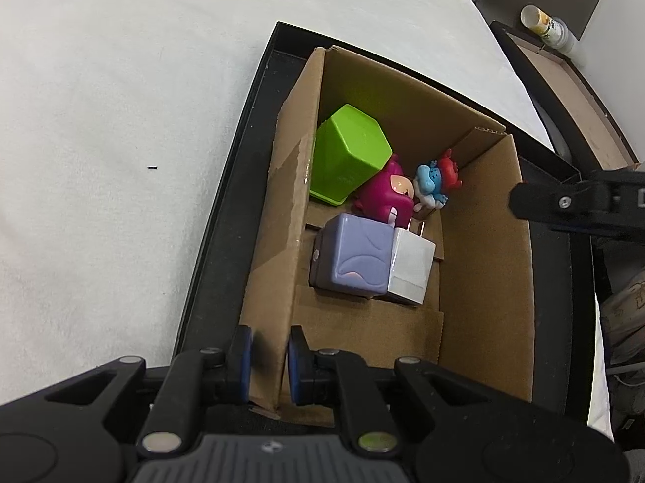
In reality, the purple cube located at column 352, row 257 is 2 inches wide.
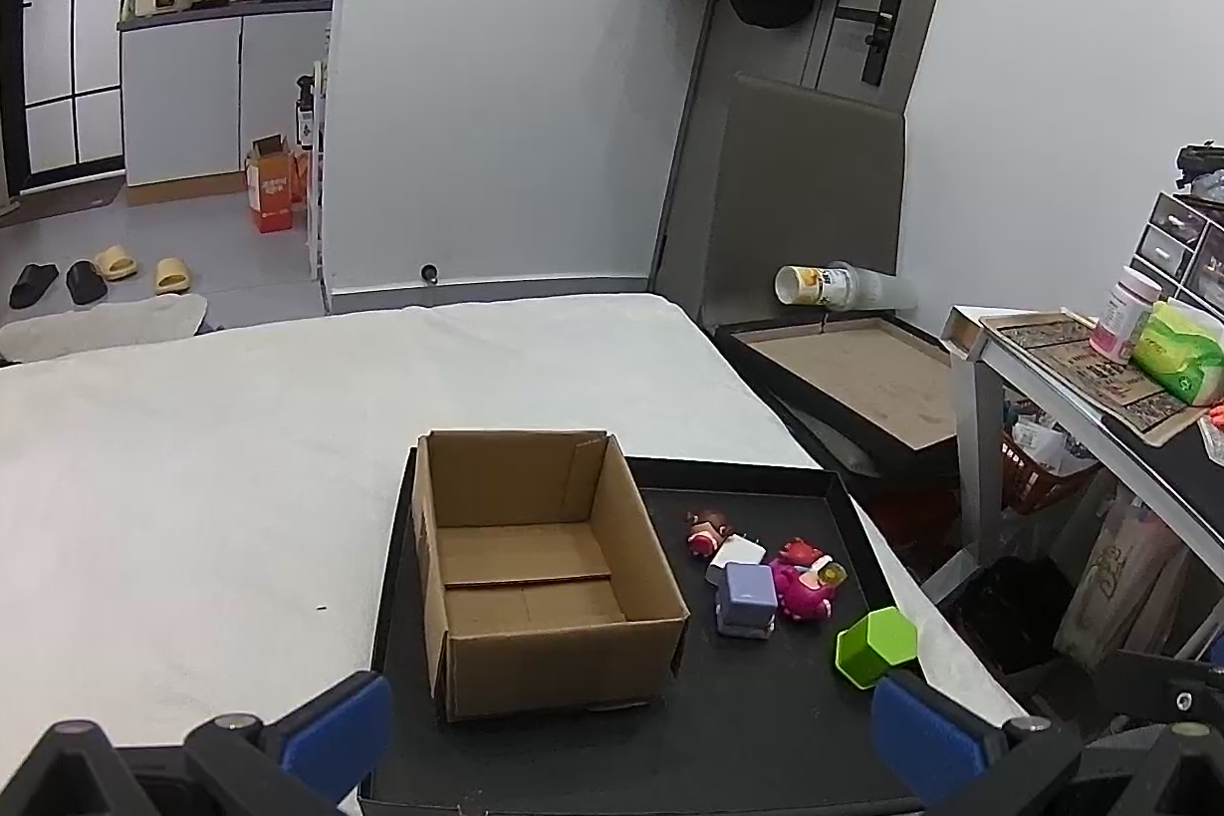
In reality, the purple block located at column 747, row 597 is 2 inches wide.
